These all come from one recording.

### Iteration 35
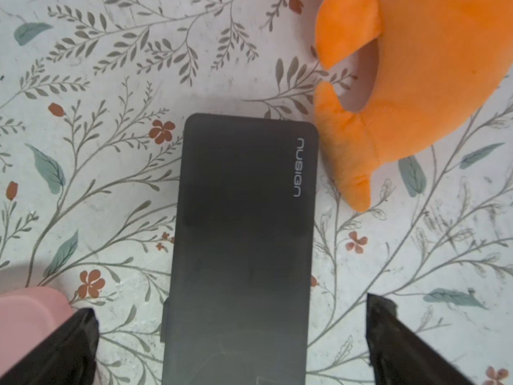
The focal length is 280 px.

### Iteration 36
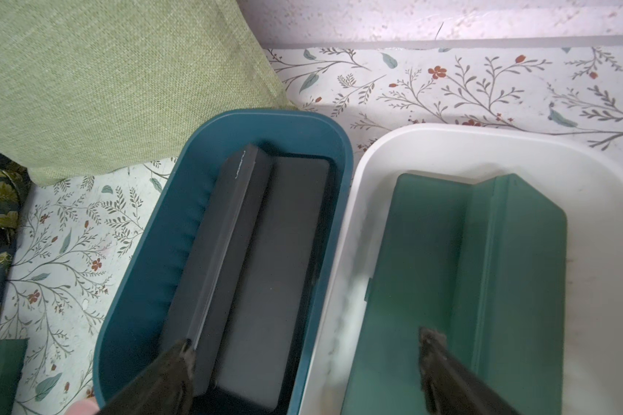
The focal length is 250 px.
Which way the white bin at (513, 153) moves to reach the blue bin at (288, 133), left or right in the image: left.
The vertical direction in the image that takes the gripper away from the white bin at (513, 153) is down.
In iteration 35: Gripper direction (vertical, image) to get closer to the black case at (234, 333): down.
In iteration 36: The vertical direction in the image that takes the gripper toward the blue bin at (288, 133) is up.
